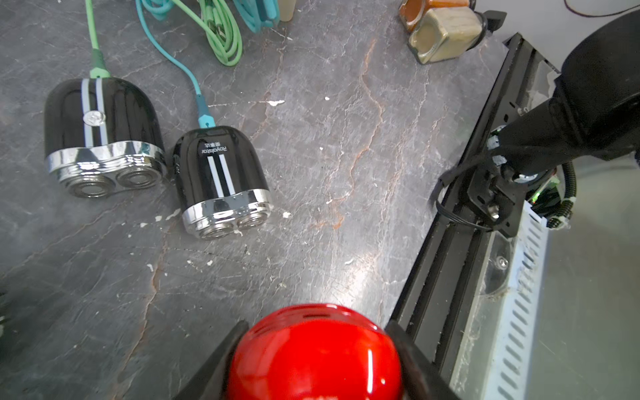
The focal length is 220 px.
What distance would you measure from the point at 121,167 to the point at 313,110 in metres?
0.16

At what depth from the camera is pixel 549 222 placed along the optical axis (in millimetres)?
276

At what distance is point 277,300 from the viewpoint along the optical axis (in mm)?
160

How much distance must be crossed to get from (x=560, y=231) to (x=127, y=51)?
1.611 ft

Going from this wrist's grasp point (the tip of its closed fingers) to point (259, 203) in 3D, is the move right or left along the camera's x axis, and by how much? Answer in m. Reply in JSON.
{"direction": "left", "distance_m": 0.038}

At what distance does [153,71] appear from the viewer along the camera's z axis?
186 mm

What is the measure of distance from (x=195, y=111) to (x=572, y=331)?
41.8 centimetres

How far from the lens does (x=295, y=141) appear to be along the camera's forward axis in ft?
0.67

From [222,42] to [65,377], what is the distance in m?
0.24

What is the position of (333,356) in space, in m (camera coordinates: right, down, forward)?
(0.004, 0.040, 0.062)

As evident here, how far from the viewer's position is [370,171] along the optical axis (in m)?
0.22

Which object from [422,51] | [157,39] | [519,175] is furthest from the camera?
[422,51]

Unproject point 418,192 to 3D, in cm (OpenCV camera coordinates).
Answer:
(10.4, -1.0, 23.1)

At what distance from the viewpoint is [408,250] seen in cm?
20.6

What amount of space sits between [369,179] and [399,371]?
16.3 centimetres

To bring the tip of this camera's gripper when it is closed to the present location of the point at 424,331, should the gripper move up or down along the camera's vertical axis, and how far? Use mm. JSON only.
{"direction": "down", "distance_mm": 49}

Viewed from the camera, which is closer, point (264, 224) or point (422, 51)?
point (264, 224)

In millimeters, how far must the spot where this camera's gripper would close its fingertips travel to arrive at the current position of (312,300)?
74

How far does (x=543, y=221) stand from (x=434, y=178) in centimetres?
16.0

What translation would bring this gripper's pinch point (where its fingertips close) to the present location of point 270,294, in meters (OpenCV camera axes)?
(-0.034, 0.011, 0.064)

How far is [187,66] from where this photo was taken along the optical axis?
0.20m

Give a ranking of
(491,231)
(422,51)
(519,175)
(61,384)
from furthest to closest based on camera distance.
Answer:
(422,51) → (519,175) → (491,231) → (61,384)

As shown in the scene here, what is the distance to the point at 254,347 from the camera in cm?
6.7

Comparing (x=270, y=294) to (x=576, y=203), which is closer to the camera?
(x=270, y=294)

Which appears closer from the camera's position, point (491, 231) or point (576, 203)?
point (491, 231)

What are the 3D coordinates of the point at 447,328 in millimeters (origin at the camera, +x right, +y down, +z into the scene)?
(111, 101, 191)

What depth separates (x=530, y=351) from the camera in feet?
0.68
